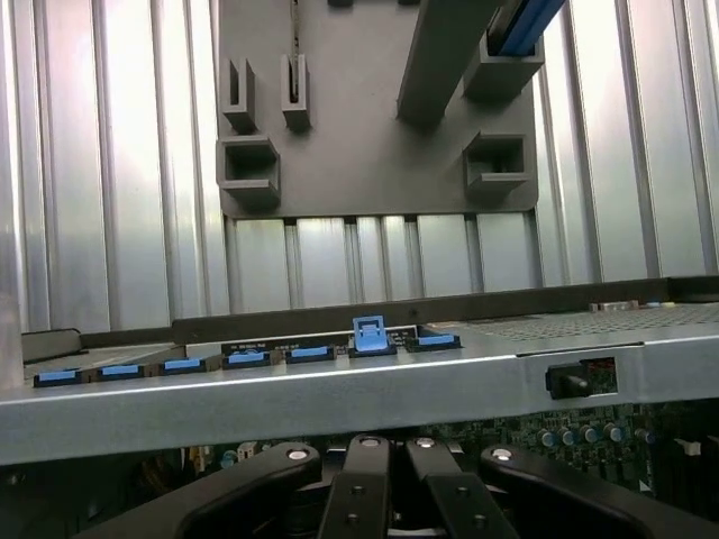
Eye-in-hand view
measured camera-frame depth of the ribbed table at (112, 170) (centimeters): 29.2
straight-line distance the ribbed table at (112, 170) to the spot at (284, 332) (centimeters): 16.0
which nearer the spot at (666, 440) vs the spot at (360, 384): spot at (360, 384)
